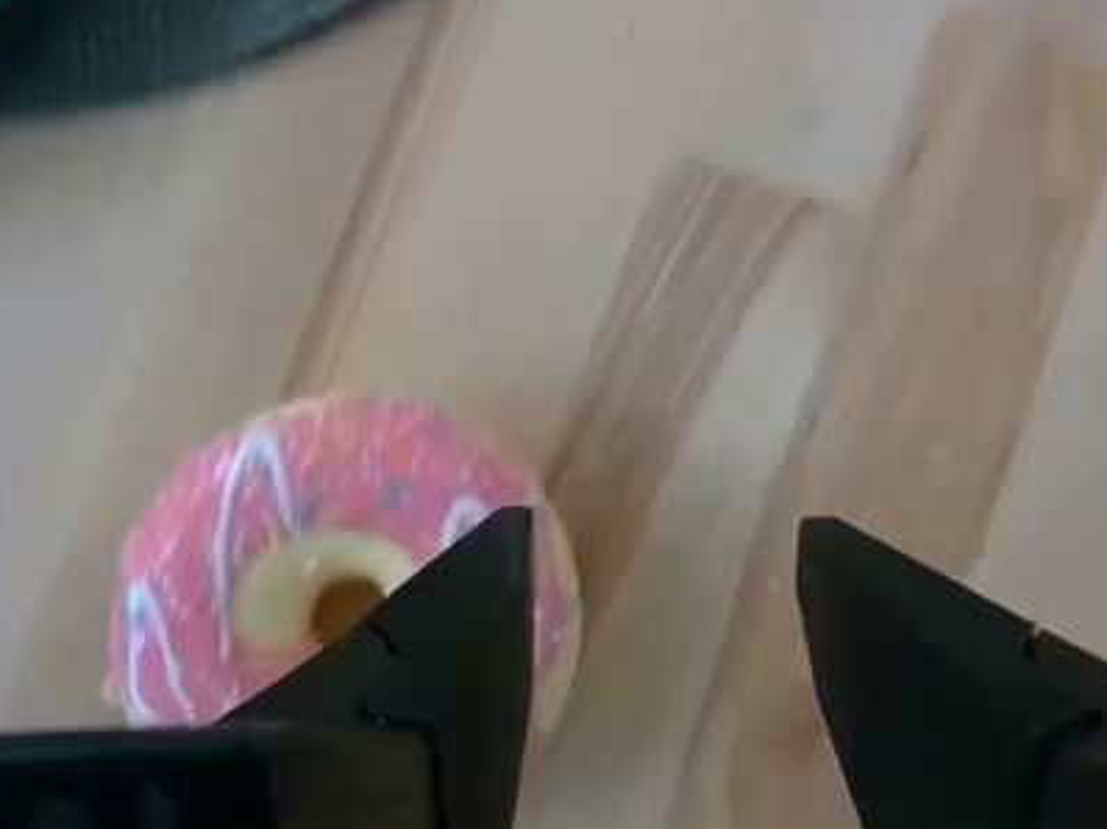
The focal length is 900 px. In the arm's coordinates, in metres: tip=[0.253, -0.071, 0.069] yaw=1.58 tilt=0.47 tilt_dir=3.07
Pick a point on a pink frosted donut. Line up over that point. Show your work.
Pink frosted donut: pixel (301, 568)
Spot straight below the gripper: (637, 531)
Gap right in the picture ≈ -0.059 m
Gap up in the picture ≈ -0.005 m
Picture right, in the arm's axes = (cos(yaw), sin(yaw)) = (cos(1.58), sin(1.58)) = (-0.009, 1.000)
Picture up, in the arm's axes = (-sin(yaw), cos(yaw)) = (-1.000, -0.009)
Move = gap right × picture right + gap up × picture up = -0.059 × (-0.009, 1.000) + (-0.005) × (-1.000, -0.009) = (0.006, -0.059) m
New position = tip + move = (0.253, -0.071) + (0.006, -0.059) = (0.259, -0.130) m
Distance to move = √(0.006² + (-0.059)²) = 0.059 m
Lined up before moving (within 0.02 m)? 0.059 ≥ 0.02, so no
